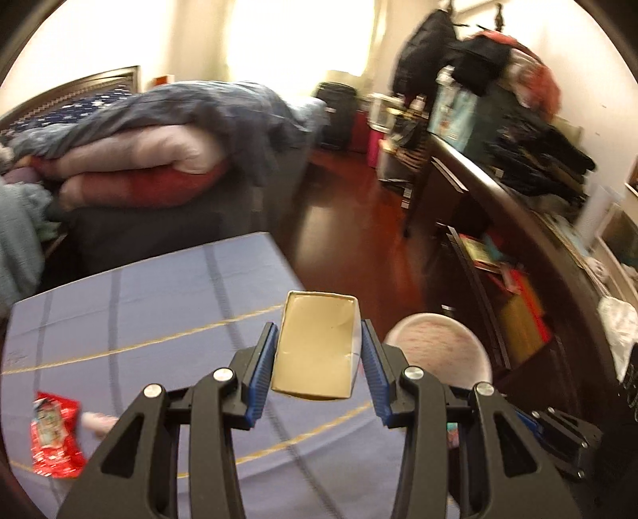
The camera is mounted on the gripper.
<question>From the camera's point of view, which is nearer: pixel 315,229 or pixel 219,236?
a. pixel 315,229
b. pixel 219,236</question>
<answer>b</answer>
<question>When you look at this picture and think about how far things are from the camera, which would you say is nearer, pixel 300,357 or pixel 266,129?
a. pixel 266,129
b. pixel 300,357</question>
<answer>b</answer>
<question>I'd like the distance from the camera to pixel 373,204.
a. 166 centimetres
b. 336 centimetres</question>
<answer>a</answer>
